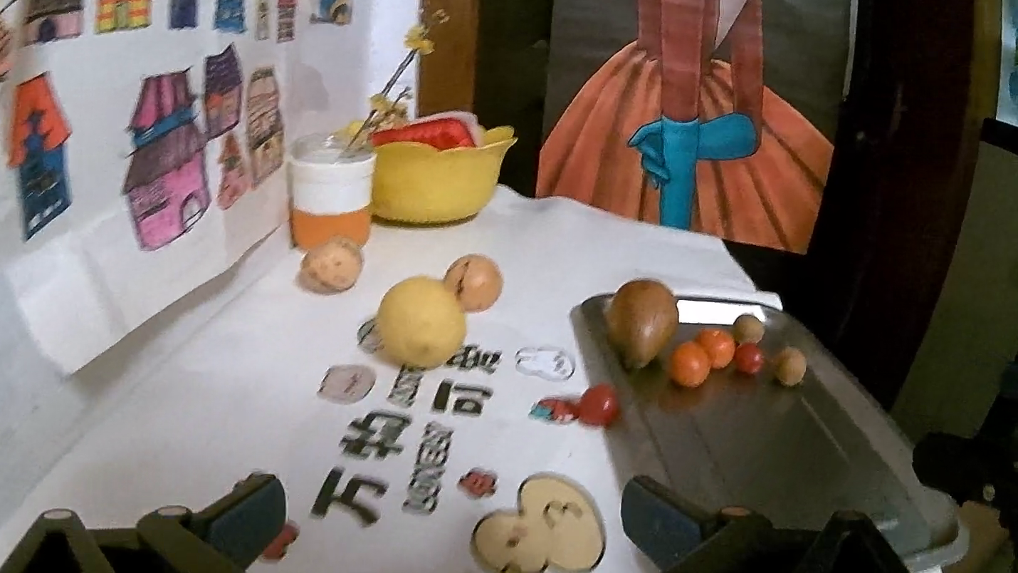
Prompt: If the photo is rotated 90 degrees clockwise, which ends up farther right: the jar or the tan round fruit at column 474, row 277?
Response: the jar

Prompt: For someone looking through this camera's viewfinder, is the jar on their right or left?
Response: left

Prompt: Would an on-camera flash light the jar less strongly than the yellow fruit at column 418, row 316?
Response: yes

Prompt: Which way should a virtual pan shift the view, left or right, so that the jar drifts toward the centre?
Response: left

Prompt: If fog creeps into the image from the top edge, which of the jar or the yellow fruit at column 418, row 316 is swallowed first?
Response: the jar

